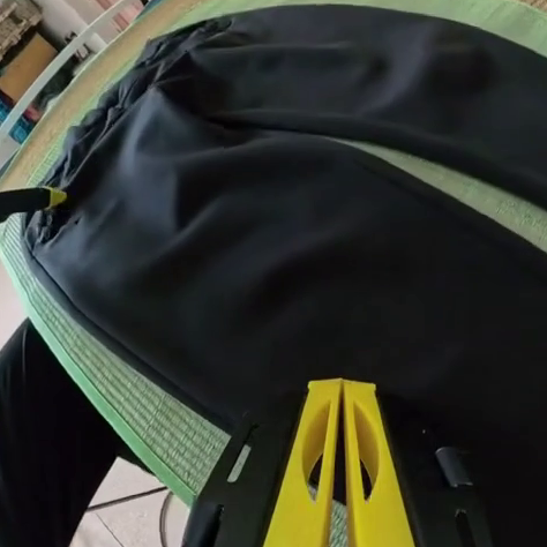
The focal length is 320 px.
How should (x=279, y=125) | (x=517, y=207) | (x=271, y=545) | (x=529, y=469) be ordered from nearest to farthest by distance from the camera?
(x=271, y=545)
(x=529, y=469)
(x=517, y=207)
(x=279, y=125)

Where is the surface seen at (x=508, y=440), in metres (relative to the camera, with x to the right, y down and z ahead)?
(0.097, 0.062, 0.096)

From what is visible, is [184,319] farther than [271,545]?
Yes

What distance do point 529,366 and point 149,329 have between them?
19.4cm

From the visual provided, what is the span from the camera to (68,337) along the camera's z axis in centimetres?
20.9

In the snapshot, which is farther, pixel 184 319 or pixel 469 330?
pixel 184 319

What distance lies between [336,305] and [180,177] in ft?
0.440

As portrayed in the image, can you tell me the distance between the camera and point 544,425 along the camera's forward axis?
9.4 centimetres

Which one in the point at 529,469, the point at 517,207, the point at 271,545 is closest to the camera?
the point at 271,545

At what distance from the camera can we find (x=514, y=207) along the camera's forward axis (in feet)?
0.494

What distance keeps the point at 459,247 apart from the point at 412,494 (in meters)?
0.125

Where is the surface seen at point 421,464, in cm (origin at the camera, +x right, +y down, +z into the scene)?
(3.8, 4.8, 6.7)

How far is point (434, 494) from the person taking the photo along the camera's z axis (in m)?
0.057

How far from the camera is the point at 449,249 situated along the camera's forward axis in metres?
0.147

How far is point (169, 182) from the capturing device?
0.216 metres

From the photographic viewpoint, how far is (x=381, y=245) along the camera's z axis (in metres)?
0.156

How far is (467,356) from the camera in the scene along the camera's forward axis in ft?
0.390

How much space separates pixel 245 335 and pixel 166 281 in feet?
0.204

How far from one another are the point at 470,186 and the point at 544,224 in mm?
46

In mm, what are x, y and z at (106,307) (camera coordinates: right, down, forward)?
(-105, 15, 196)

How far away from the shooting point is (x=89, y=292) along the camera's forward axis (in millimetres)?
207

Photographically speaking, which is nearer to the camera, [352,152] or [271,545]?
[271,545]
